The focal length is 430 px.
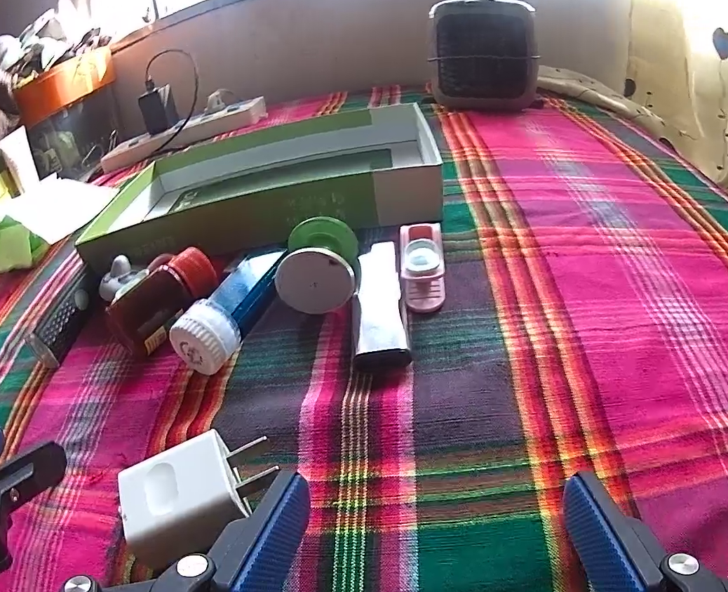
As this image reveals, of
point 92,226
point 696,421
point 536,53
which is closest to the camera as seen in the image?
point 696,421

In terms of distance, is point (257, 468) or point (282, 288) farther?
point (282, 288)

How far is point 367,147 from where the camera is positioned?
0.36 m

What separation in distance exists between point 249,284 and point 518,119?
0.35m

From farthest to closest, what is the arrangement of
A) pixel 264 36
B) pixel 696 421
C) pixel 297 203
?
1. pixel 264 36
2. pixel 297 203
3. pixel 696 421

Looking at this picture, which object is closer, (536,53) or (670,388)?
(670,388)

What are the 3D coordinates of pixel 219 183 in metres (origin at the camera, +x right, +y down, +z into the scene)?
(-0.128, -0.101, 0.357)

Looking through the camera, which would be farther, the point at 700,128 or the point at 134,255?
the point at 700,128

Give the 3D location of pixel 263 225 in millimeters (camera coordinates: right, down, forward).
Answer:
(-59, -41, 244)

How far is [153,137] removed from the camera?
546 mm

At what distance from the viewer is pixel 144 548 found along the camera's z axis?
0.10 meters

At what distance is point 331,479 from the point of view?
128 millimetres

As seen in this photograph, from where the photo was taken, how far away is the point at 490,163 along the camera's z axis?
0.31 meters

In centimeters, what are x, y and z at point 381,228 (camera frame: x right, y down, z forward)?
(1.0, -3.8, 24.5)

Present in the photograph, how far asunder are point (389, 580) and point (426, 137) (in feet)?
0.87

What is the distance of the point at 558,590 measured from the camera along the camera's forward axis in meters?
0.09

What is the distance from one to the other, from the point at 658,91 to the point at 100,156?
0.95 metres

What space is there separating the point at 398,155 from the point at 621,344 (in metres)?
0.24

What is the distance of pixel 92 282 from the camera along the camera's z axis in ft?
0.79

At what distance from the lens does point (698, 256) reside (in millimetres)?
188

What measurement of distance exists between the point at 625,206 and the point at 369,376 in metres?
0.20

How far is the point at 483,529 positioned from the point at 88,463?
16.1 centimetres

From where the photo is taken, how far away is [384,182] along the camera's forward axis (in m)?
0.23
